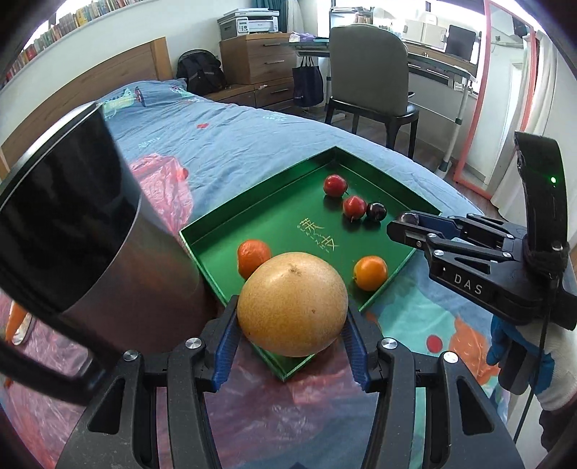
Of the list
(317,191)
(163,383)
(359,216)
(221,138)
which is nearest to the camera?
(163,383)

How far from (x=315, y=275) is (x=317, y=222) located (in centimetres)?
21.6

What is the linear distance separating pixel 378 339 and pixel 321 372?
0.132 meters

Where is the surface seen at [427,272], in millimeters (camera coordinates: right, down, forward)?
(174, 37, 240)

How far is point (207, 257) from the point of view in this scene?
275 mm

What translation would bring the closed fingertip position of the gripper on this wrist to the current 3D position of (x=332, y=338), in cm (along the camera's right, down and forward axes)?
(2.0, 0.8, -3.9)

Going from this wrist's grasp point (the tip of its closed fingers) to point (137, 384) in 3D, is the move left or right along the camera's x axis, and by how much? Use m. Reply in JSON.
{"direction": "left", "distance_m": 0.051}

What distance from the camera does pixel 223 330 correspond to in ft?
0.279

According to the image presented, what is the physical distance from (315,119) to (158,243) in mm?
1966

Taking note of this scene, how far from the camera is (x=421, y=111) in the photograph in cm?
114.4

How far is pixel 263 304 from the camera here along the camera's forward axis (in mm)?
87

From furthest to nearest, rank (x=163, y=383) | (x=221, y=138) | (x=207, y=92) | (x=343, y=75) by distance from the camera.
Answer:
(x=207, y=92), (x=343, y=75), (x=221, y=138), (x=163, y=383)

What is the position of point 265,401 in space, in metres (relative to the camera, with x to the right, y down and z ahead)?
(-0.022, 0.147, 0.167)

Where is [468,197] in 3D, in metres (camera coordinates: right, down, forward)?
(1.164, -0.300, 1.068)

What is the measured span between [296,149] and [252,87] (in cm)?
135.2

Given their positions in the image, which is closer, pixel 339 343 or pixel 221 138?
pixel 339 343

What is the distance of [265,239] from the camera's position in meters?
0.287

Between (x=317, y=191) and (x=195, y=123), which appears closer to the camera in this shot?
(x=317, y=191)

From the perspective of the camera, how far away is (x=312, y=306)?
8.5 centimetres

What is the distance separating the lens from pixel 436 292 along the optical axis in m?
0.220

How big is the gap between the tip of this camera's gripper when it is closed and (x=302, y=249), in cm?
14.8

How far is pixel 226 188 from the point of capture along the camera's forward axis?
35.7 cm

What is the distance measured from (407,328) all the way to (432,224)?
11.3cm

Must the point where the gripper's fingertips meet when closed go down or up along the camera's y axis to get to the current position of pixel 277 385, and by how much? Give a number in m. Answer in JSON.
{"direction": "down", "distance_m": 0.098}

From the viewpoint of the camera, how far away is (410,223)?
0.543 feet

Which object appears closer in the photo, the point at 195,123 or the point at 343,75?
the point at 195,123

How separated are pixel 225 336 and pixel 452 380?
89 millimetres
